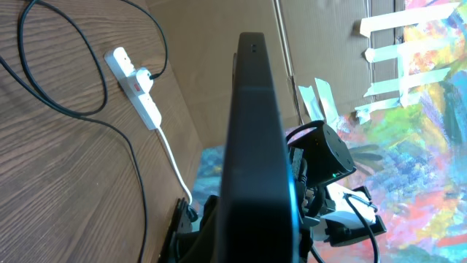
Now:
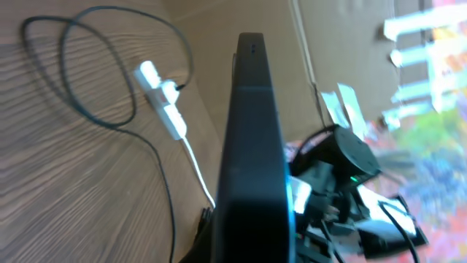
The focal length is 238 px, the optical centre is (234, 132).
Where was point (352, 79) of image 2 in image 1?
[328, 74]
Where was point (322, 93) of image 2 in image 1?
[300, 87]
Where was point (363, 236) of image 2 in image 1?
[330, 225]
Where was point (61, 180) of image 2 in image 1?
[21, 172]
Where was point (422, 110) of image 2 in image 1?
[390, 105]
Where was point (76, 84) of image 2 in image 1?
[38, 69]
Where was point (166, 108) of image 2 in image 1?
[140, 97]
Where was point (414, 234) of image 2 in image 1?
[373, 222]
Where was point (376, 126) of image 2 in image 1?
[349, 120]
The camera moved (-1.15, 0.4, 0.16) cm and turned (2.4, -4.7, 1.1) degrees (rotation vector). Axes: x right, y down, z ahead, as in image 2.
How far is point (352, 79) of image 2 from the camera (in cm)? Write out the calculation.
In image 1: (328, 74)
Lens distortion: small
Without the rotation = (328, 74) rotated by (-2.4, 4.7, -1.1) degrees = (349, 81)
Disparity in x = 349 - 352 = -3 px, too small to triangulate
Depth by eye ≈ 87.5 cm
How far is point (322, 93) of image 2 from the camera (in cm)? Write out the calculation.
In image 1: (300, 87)
Lens distortion: small
Without the rotation = (300, 87) rotated by (-2.4, 4.7, -1.1) degrees = (320, 95)
Disparity in x = 320 - 322 = -2 px, too small to triangulate
Depth by eye ≈ 90.3 cm
